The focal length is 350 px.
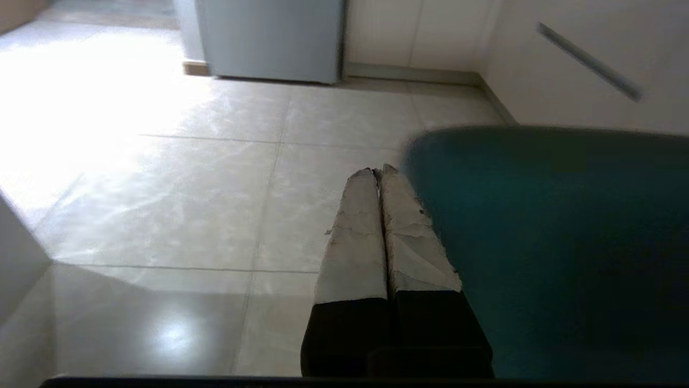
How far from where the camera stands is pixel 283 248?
96.4 centimetres

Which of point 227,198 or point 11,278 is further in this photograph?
point 227,198

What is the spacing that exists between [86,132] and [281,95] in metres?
0.78

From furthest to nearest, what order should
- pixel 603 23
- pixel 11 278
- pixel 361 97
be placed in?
pixel 361 97 → pixel 603 23 → pixel 11 278

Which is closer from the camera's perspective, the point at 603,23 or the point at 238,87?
the point at 603,23

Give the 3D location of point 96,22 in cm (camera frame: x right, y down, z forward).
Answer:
(-150.5, -106.9, 209.3)

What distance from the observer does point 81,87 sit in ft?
4.93

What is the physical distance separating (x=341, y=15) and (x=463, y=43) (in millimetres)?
632

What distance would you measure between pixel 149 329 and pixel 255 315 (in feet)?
0.75

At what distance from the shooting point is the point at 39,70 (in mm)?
1574

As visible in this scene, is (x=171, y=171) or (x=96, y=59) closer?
(x=171, y=171)

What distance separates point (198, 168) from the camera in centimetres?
118.1

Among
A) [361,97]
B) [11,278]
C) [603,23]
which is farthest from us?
[361,97]

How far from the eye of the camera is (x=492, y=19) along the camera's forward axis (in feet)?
5.31

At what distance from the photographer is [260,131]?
138.8 cm

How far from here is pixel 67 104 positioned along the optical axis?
4.563 feet

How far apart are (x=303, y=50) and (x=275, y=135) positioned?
1.680 ft

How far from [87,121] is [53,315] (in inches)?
33.75

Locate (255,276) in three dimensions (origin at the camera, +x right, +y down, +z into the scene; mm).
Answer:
(-225, 199, 887)

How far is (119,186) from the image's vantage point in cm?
107.6

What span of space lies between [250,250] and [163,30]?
71.78 inches

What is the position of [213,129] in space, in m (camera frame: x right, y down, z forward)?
(-0.511, -0.269, 1.361)

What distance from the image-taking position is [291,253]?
95.4cm
